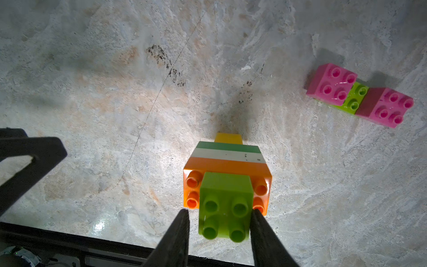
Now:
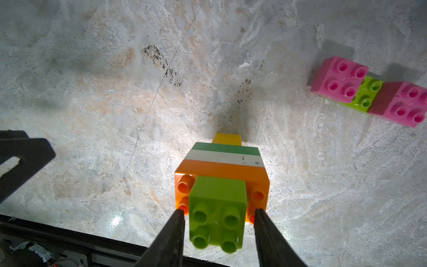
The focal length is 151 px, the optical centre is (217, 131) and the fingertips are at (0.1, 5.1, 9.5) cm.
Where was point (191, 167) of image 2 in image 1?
[198, 164]
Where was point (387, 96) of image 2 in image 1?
[372, 100]
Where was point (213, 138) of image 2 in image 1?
[215, 137]
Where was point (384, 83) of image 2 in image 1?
[369, 88]
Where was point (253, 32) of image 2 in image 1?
[255, 37]
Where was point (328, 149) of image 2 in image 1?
[320, 148]
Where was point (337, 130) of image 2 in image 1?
[328, 130]
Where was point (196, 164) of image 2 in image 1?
[202, 161]
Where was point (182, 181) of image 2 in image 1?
[191, 176]
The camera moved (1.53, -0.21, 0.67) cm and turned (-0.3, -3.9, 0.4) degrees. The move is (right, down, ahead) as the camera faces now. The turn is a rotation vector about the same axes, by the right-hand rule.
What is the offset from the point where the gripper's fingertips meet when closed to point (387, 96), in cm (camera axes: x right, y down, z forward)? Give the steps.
In image 1: (372, 100)
Lens distortion: small
With the camera's turn undone = (372, 100) rotated by (0.3, 3.9, -0.4) degrees = (395, 96)
Shift in x = 395 − 387 = 8 px, too small to triangulate
Depth ≈ 14.4 cm
Right of the camera ≈ 16.4 cm
Down from the camera ≈ -3.2 cm
From the fingertips = (right, down, depth) − fingertips = (16.4, -3.2, 14.4) − (0.1, 5.1, 9.5) = (16.3, -8.3, 4.9) cm
Is that point where the fingertips would close? no
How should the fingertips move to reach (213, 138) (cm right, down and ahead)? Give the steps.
In image 1: (215, 137)
Lens distortion: small
With the camera's turn undone = (215, 137) rotated by (0.3, 3.9, -0.4) degrees = (225, 136)
Shift in x = 225 − 213 = 12 px
Pixels from centre = 225 − 217 = 8 px
Depth = (focal length × move right − pixels from centre × move ahead) ÷ shift = (151 × 1.53 − 8 × 0.67) ÷ 12 = (231.03 − 5.36) ÷ 12 = 225.67 ÷ 12 = 18.8 cm
Right of the camera ≈ -0.4 cm
Down from the camera ≈ 0.7 cm
From the fingertips = (right, down, depth) − fingertips = (-0.4, 0.7, 18.8) − (0.1, 5.1, 9.5) = (-0.5, -4.4, 9.3) cm
Is that point where the fingertips would close? no
